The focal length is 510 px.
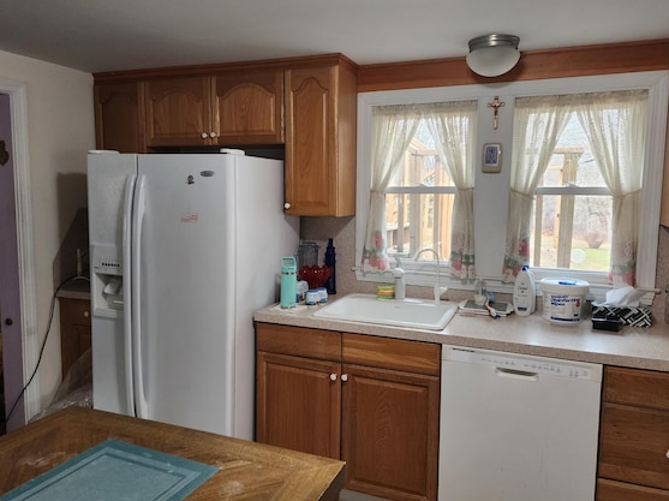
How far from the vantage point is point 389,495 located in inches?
92.3

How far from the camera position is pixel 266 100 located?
8.59 ft

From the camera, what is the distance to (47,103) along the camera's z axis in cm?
272

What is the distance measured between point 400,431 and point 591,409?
785 millimetres

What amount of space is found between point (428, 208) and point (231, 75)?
4.16 ft

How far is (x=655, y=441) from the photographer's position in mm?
1899

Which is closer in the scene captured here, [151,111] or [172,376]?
[172,376]

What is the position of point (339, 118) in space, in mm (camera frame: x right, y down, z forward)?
(24, -660, 2537)

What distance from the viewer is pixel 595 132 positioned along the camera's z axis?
241 cm

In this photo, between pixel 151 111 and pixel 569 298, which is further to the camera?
pixel 151 111

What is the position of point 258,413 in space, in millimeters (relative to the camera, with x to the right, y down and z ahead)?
(-375, 808, 2543)

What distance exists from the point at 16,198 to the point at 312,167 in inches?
60.1

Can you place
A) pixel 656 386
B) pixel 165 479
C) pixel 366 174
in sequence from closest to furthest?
pixel 165 479
pixel 656 386
pixel 366 174

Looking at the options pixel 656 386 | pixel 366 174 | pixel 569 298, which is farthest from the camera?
pixel 366 174

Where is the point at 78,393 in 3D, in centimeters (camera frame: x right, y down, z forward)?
(-139, 77, 277)

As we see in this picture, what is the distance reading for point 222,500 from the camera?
3.50 ft

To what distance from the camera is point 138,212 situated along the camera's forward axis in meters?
2.31

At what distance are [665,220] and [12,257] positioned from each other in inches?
124

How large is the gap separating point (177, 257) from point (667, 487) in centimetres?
215

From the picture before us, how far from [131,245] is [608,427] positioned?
2.11 metres

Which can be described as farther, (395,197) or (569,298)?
(395,197)

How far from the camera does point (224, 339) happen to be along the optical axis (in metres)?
2.31

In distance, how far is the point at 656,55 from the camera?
2.25 m
